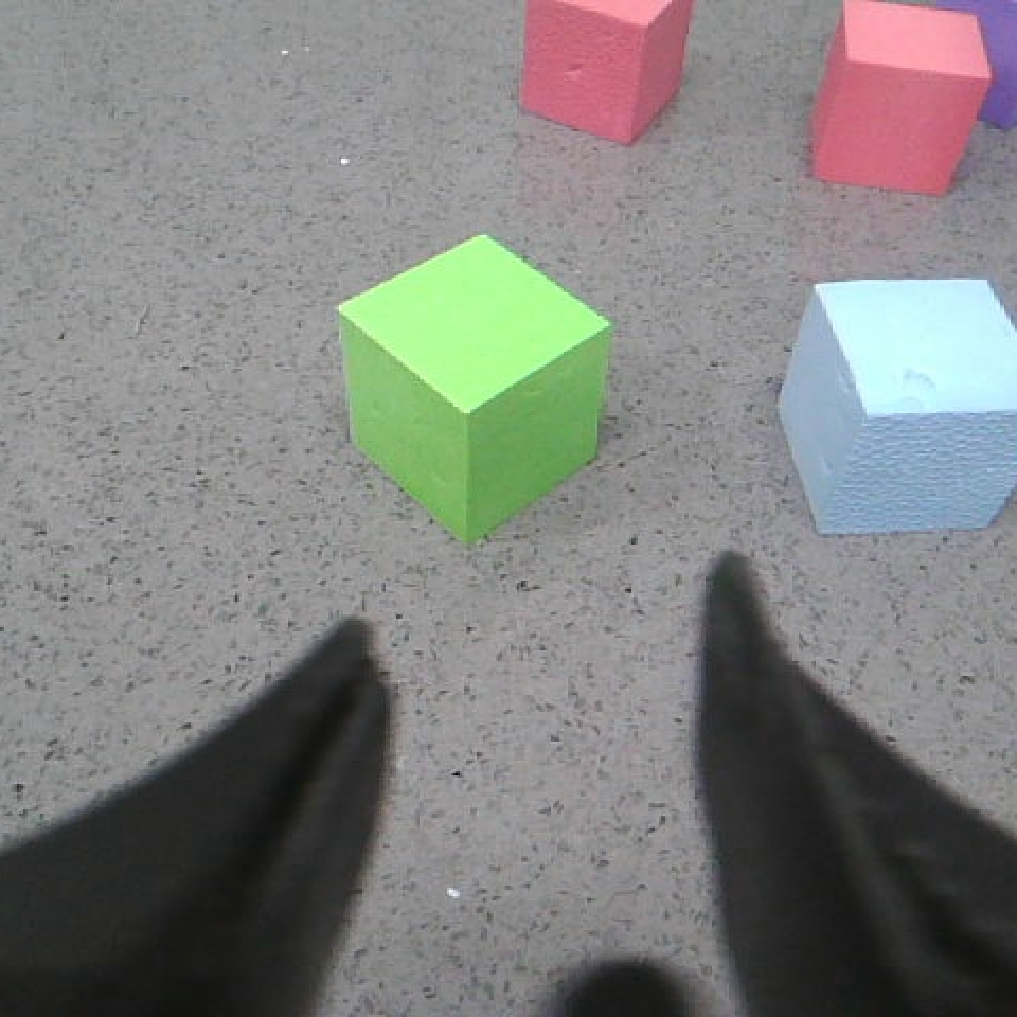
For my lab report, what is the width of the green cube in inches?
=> 3.5 inches
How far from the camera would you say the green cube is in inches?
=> 11.9 inches
